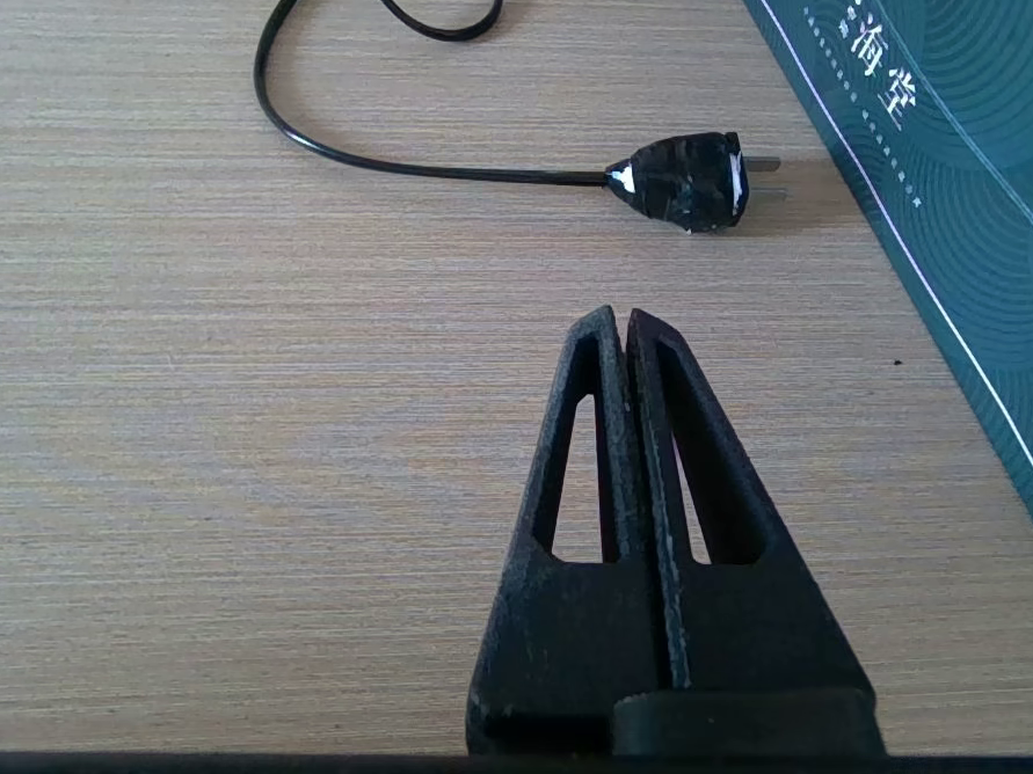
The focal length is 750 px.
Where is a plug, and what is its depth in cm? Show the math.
Position in the image: (682, 179)
Opposite edges: (646, 147), (744, 207)
Apparent size = √((744 − 646)² + (207 − 147)²) = 115 px
Physical size ≈ 3.6 cm
Depth = focal length × physical size / apparent size = 750 × 3.6 / 115 = 23.5 cm
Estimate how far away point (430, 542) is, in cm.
19.9
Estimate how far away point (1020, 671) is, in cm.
20.0
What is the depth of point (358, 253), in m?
0.234
